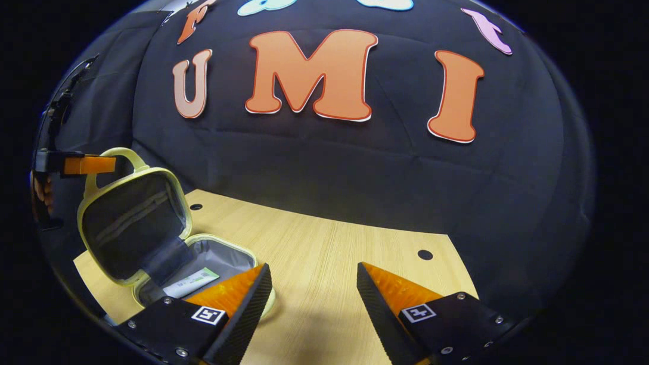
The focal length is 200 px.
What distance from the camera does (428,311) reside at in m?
0.06

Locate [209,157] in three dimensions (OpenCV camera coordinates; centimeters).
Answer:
(-41.5, -11.4, 62.7)

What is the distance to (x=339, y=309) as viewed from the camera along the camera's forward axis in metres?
0.32

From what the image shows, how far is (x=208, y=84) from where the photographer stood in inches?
19.06

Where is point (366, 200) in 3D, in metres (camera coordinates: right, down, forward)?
(0.127, 0.058, 0.576)

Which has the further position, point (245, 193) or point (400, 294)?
point (245, 193)

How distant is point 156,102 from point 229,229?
717mm

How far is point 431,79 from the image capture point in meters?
0.37

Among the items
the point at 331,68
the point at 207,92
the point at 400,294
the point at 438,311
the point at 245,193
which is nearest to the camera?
the point at 438,311

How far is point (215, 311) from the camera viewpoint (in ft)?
0.20

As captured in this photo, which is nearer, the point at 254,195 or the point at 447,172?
the point at 447,172

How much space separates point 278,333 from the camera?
24.6 cm

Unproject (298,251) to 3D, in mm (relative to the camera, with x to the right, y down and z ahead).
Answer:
(-68, 209, 495)

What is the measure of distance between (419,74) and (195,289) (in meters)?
0.73

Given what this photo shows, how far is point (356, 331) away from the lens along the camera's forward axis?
263 mm

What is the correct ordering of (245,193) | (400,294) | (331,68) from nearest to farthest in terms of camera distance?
(400,294) → (331,68) → (245,193)

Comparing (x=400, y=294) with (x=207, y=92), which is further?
(x=207, y=92)

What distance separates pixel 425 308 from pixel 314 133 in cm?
49.6

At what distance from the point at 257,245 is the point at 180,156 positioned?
559mm

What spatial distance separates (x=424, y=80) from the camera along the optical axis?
37.4 centimetres

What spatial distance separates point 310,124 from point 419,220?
0.47 m

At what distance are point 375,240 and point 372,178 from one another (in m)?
0.22

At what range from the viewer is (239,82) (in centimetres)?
46.9
